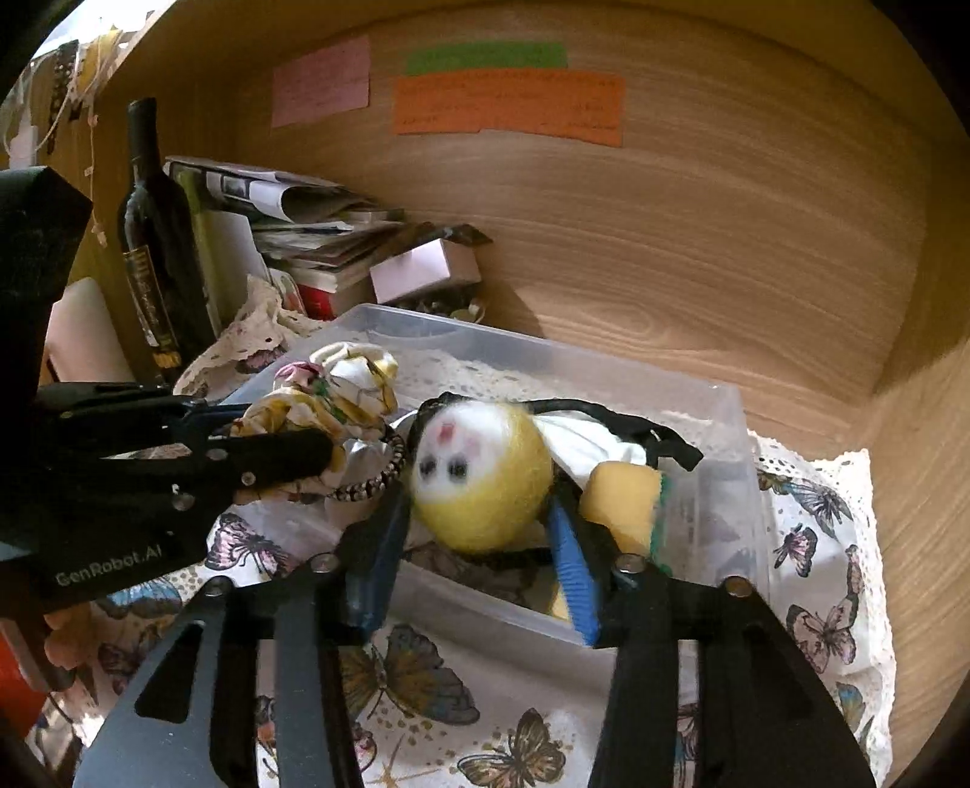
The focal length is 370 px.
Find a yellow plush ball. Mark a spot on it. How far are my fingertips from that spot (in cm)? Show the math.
Where the fingertips would meet: at (478, 504), depth ≈ 12.9 cm
Yellow plush ball: at (483, 460), depth ≈ 10.4 cm
Ahead = object depth − fingertip depth = 10.4 − 12.9 = -2.5 cm
Right of the fingertips ≈ 0.1 cm
Down from the fingertips ≈ -2.0 cm
Total distance = √(ahead² + right² + down²) = √((-2.5)² + 0.1² + (-2.0)²) = 3.2 cm
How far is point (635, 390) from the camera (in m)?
0.21
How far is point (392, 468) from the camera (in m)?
0.15
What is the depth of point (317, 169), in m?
0.33
